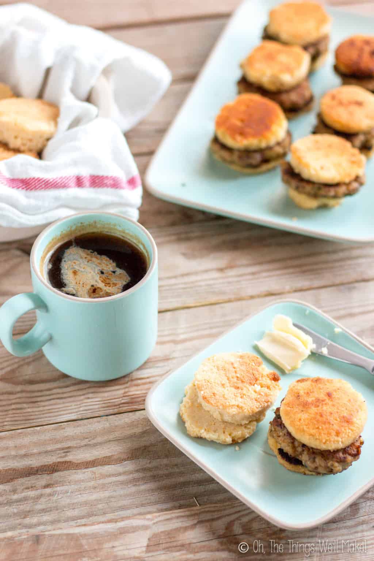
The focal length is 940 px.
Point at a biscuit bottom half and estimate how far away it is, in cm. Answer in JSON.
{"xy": [309, 454], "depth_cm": 61.6}
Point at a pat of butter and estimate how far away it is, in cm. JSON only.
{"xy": [285, 344], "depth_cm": 69.9}
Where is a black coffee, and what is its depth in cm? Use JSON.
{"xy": [96, 266], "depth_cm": 68.3}
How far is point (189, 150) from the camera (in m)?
0.90
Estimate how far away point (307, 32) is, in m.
0.96
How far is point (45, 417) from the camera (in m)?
0.68
